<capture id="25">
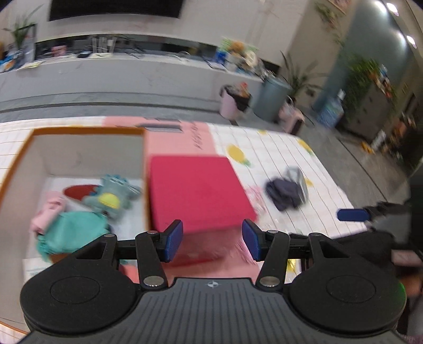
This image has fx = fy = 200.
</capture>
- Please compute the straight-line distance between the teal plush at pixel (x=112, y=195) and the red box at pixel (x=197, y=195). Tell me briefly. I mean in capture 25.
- It's about 14.2 cm.
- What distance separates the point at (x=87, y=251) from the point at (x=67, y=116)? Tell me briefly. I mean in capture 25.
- approx 142.2 cm
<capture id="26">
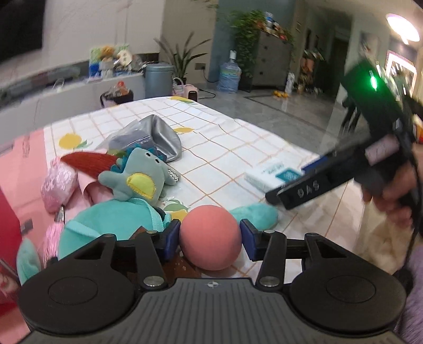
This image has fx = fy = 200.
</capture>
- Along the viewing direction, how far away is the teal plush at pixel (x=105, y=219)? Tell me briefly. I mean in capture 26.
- It's roughly 14.3 cm from the lens.
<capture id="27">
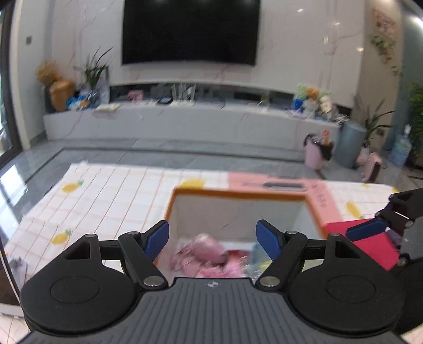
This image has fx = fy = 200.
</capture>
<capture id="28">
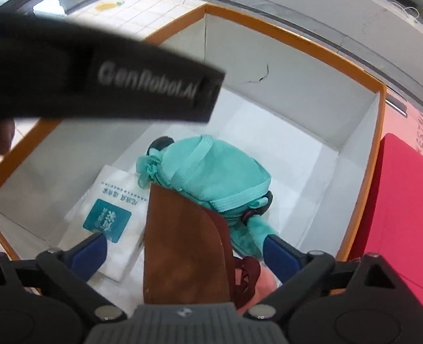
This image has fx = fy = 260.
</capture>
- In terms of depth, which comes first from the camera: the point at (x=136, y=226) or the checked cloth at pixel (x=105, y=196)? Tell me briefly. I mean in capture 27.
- The point at (x=136, y=226) sits closer.
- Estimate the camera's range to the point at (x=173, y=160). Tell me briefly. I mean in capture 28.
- The point at (x=173, y=160) sits about 21.7 cm away.
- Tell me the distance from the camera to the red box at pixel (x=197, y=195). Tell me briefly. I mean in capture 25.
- Roughly 22.3 cm.
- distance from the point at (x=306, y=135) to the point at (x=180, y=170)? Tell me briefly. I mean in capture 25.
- The distance is about 191.1 cm.
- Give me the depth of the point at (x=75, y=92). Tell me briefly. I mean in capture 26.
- 111.5 cm.
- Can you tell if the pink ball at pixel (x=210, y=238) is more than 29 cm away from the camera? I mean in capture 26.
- Nope.
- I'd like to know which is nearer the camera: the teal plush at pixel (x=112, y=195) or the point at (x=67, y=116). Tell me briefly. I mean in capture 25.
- The teal plush at pixel (x=112, y=195).
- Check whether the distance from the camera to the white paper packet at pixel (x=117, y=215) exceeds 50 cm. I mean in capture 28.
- Nope.
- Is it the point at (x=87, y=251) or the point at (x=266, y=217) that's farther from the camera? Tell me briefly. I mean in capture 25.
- That's the point at (x=266, y=217).
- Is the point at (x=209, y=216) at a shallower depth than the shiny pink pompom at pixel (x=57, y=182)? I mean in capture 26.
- Yep.
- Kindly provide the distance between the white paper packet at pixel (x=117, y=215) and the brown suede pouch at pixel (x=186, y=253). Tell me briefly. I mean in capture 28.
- Somewhere around 7.6 cm.
